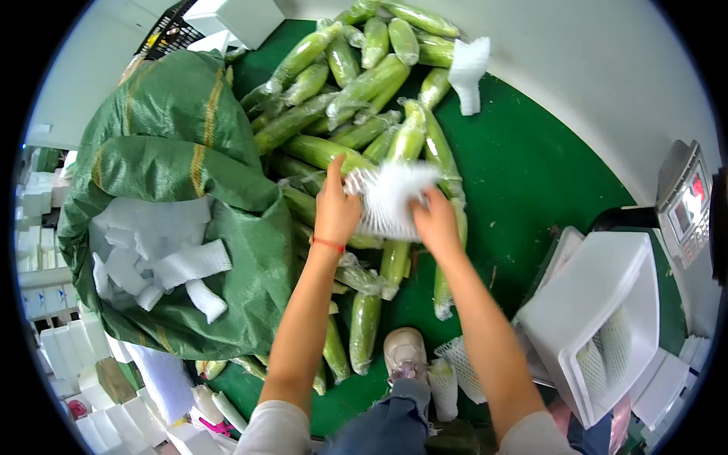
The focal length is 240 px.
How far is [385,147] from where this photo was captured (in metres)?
0.446

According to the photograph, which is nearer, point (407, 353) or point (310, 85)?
point (310, 85)

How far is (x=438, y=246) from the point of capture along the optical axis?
1.045 ft

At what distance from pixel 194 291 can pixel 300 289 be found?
0.344 metres

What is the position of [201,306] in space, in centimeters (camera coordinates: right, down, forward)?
(-39.9, 18.4, 41.9)

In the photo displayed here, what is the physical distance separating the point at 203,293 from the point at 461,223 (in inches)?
22.75

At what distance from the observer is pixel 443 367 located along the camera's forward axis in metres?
0.427

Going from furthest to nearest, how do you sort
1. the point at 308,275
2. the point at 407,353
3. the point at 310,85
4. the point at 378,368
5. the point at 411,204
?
the point at 378,368 > the point at 407,353 > the point at 310,85 > the point at 411,204 > the point at 308,275

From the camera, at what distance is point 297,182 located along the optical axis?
41.7cm

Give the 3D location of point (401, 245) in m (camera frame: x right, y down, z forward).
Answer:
(0.058, 0.034, 0.454)

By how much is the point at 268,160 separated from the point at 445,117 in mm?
430

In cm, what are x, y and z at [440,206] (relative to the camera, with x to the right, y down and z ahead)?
(10.1, -3.0, 33.2)

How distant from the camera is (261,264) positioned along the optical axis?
31.9 centimetres

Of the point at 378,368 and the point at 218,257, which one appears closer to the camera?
the point at 218,257

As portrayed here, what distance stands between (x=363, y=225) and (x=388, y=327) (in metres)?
0.284

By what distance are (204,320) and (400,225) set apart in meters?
0.487

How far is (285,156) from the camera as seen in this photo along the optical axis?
459 millimetres

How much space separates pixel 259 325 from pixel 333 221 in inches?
10.62

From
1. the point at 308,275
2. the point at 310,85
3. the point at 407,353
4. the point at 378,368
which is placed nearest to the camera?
the point at 308,275

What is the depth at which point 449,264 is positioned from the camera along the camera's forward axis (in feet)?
1.029

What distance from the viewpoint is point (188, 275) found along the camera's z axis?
394 millimetres

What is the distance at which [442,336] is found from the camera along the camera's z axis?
1.630 ft

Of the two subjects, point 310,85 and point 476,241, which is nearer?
point 310,85
